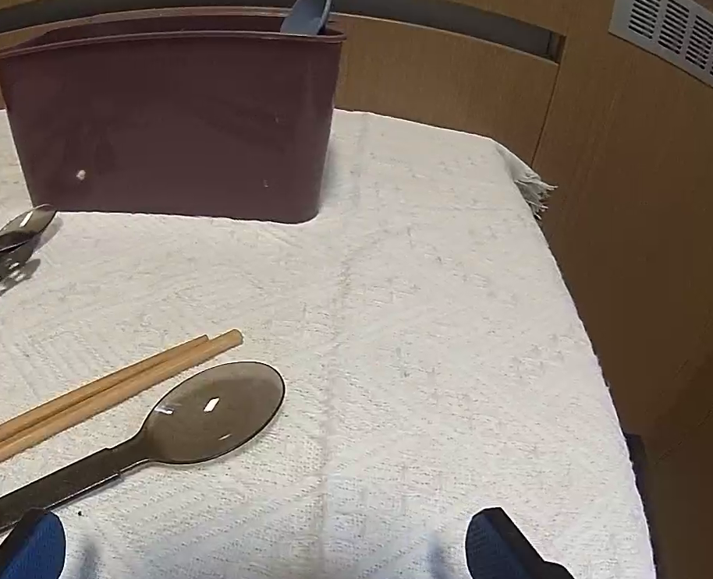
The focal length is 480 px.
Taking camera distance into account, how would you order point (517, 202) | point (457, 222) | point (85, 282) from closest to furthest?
point (85, 282) < point (457, 222) < point (517, 202)

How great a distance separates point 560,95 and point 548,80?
0.75 inches

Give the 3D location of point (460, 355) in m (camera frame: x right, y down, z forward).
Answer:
(0.045, 0.027, 0.202)

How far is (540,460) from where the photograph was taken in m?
0.17

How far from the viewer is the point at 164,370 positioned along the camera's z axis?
0.17 metres

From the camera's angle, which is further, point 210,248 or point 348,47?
point 348,47

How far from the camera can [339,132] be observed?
0.38 metres

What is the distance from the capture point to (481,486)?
6.08 inches

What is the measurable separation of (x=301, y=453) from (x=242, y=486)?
0.076 feet

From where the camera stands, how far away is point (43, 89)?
197 millimetres

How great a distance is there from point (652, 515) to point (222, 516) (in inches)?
32.98

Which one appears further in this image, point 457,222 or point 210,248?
point 457,222

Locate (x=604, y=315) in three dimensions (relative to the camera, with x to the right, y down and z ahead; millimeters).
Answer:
(325, 20, 570)

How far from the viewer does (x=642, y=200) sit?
468 millimetres

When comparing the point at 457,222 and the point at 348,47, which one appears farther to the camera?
the point at 348,47

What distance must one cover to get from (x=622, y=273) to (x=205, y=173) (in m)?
0.50

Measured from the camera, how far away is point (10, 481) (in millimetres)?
120

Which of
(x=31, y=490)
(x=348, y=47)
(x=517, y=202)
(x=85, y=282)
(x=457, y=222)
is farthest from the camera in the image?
(x=348, y=47)

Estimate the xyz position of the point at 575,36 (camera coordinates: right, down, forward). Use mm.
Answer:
(213, -242, 373)

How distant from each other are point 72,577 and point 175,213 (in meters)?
0.20

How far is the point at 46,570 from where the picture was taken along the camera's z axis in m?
0.08

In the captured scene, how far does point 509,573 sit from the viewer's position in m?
0.08

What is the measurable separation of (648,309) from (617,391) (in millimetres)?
164
